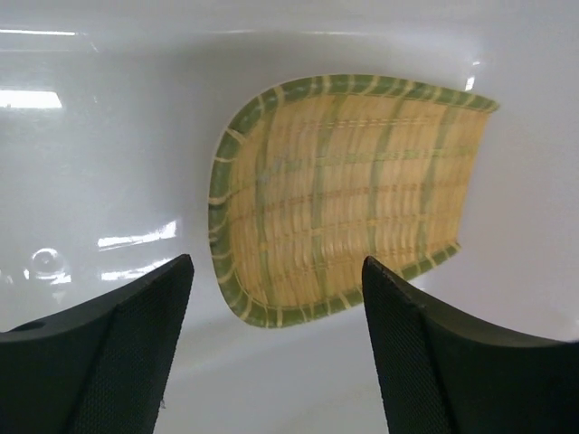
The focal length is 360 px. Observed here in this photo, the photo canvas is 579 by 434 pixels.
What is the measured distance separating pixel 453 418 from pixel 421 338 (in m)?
0.02

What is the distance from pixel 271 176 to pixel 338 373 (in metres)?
0.26

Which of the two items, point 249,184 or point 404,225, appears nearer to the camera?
point 249,184

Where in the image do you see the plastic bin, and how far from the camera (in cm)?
[109, 136], 18.8 cm

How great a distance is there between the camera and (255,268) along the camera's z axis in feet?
0.77

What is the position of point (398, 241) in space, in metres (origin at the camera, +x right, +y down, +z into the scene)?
(0.086, 0.017, 0.281)

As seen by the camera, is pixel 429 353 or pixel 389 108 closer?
pixel 429 353

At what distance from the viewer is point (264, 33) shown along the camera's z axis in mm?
194

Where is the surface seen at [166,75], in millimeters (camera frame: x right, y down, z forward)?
(-65, -77, 187)

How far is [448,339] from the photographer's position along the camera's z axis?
0.220 ft

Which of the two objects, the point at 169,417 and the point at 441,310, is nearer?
the point at 441,310

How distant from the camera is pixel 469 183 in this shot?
0.942 feet

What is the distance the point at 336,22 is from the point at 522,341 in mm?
197

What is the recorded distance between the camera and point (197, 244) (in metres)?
0.24

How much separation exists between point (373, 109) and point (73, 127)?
167mm

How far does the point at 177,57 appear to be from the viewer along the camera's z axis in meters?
0.18

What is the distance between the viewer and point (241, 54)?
0.20 meters

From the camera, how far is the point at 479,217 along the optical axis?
0.29 m
